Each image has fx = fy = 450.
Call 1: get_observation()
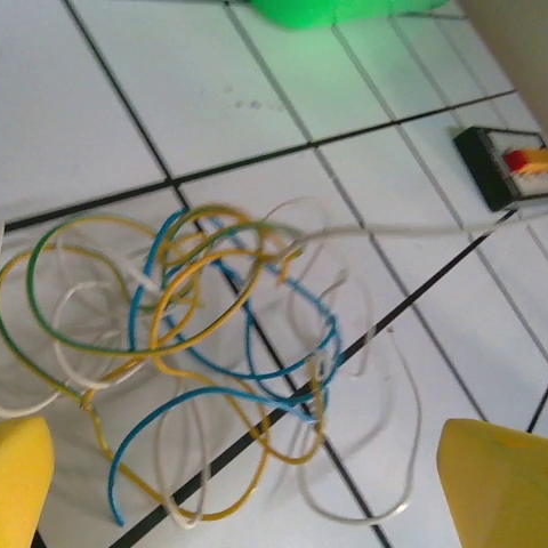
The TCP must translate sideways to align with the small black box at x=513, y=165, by 21.2 centimetres right.
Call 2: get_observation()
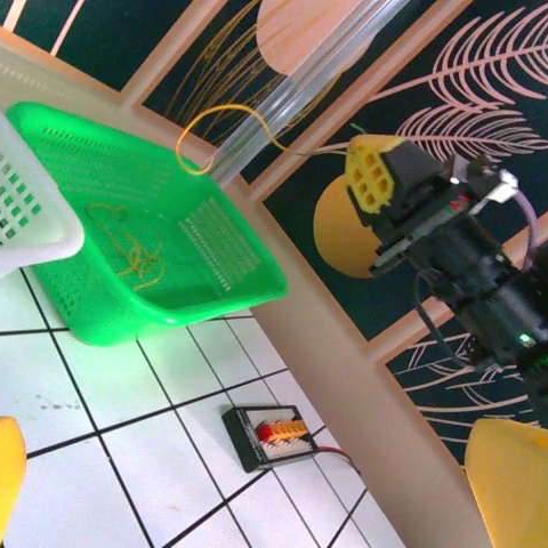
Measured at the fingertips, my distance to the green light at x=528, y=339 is 29.7 centimetres.
